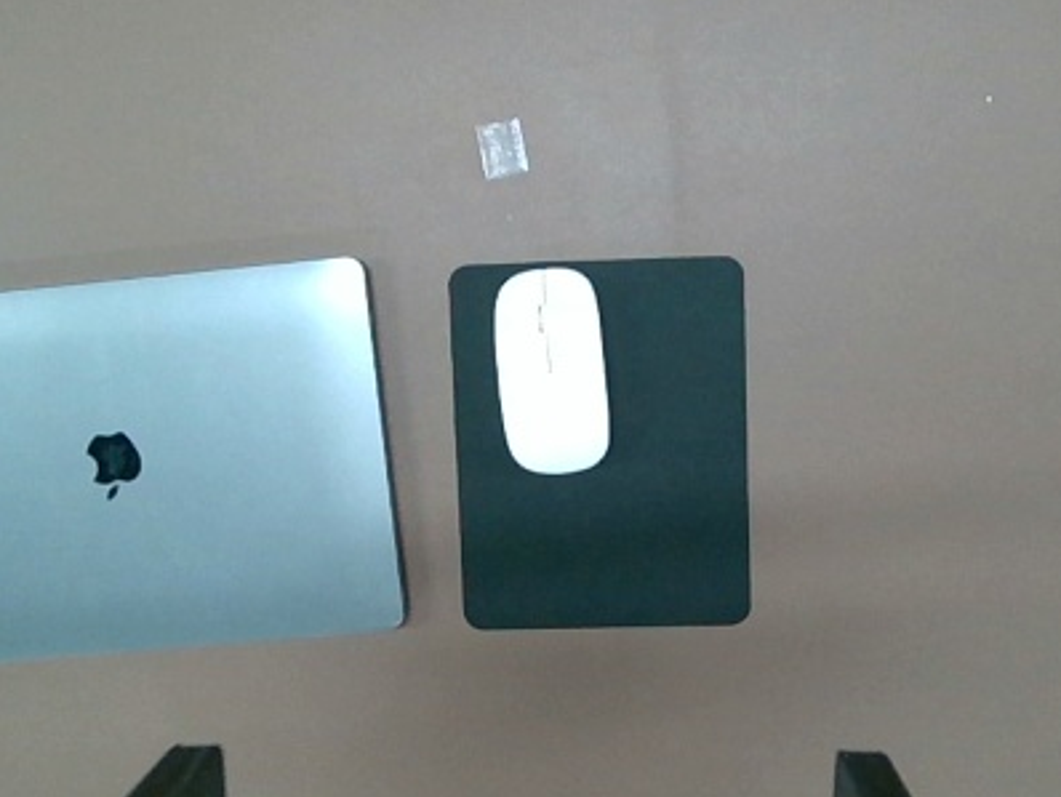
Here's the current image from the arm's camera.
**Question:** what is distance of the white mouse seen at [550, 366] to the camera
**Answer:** Around 22.2 in

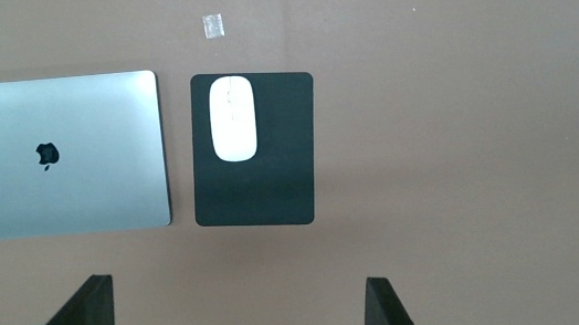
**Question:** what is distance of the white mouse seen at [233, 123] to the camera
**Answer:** Around 22.1 in

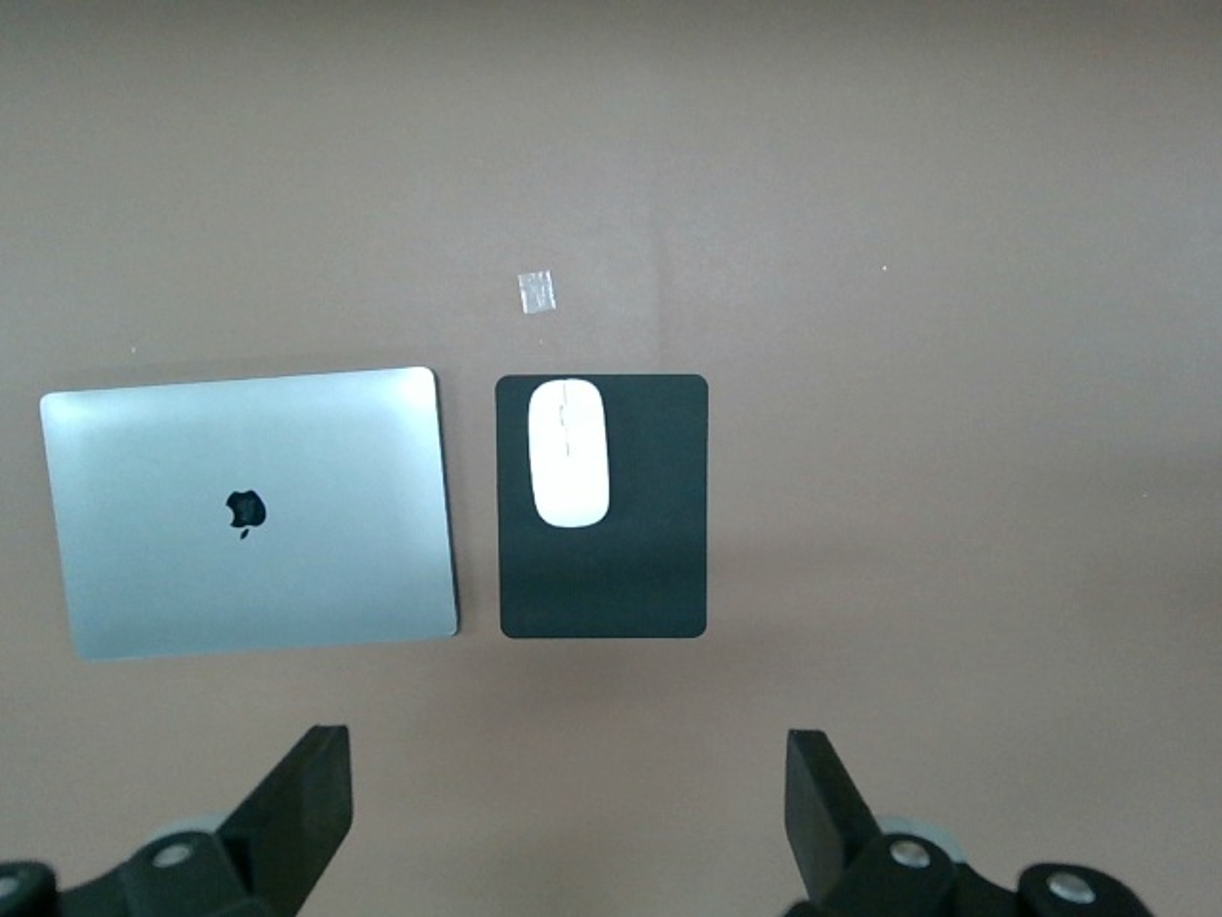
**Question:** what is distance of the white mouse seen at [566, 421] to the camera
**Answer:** Around 22.1 in

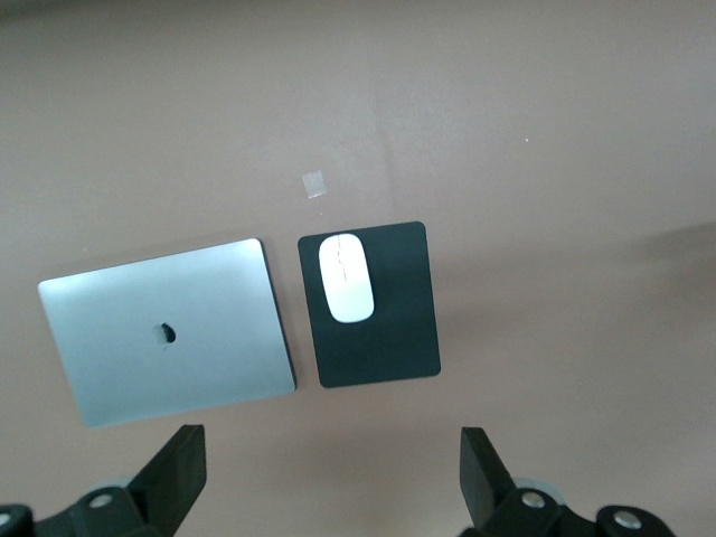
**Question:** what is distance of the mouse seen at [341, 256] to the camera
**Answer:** Around 21.4 in

